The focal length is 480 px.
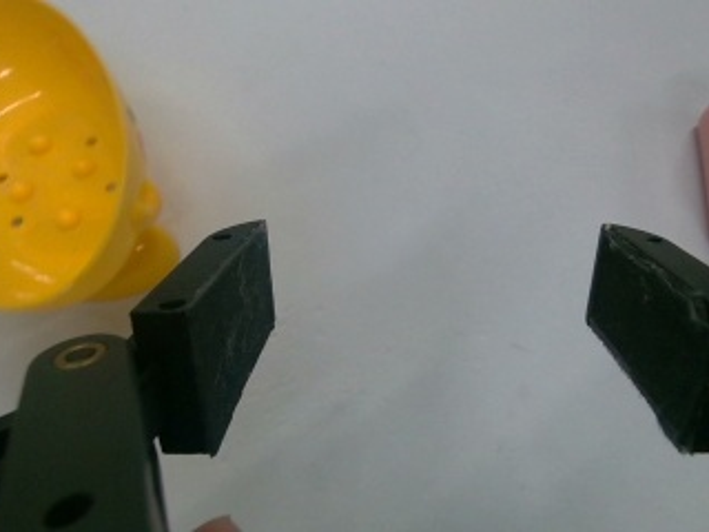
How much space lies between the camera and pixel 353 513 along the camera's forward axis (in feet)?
0.509

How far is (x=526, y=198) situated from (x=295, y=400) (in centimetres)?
12.9

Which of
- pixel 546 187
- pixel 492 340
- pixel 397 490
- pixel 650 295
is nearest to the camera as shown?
pixel 650 295

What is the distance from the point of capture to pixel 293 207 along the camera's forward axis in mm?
205

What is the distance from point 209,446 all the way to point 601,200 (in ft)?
0.636

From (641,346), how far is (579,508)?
0.321 feet

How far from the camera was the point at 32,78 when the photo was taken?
188mm

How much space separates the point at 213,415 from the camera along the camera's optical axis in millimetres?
82

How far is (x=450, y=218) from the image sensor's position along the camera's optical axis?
0.203m

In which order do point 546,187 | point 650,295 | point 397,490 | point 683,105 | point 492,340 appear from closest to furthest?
point 650,295 < point 397,490 < point 492,340 < point 546,187 < point 683,105

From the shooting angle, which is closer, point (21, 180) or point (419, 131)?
point (21, 180)

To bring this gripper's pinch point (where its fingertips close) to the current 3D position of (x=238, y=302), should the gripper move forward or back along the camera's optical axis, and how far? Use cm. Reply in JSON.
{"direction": "back", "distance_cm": 1.8}

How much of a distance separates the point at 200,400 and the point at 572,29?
0.896 feet

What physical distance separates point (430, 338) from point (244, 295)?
0.101 m

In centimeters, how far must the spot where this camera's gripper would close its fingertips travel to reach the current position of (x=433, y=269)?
8.3

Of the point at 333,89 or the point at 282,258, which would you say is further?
the point at 333,89

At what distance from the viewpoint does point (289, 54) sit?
0.244m

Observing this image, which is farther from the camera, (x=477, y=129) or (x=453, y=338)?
(x=477, y=129)

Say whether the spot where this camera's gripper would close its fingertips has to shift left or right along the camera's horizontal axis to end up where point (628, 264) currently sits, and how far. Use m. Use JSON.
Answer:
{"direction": "right", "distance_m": 0.033}

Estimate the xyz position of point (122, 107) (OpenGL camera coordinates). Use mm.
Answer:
(-71, 49, -155)

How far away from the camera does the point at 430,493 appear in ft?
0.516

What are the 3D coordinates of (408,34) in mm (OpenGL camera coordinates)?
(29, 122, -251)

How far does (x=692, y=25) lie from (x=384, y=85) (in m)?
0.186

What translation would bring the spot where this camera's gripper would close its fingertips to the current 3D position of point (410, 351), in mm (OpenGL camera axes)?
(0, -30, -68)

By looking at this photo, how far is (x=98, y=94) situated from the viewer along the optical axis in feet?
0.606

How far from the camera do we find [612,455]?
0.161 m

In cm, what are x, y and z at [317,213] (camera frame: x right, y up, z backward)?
(-1.5, 2.2, -20.4)
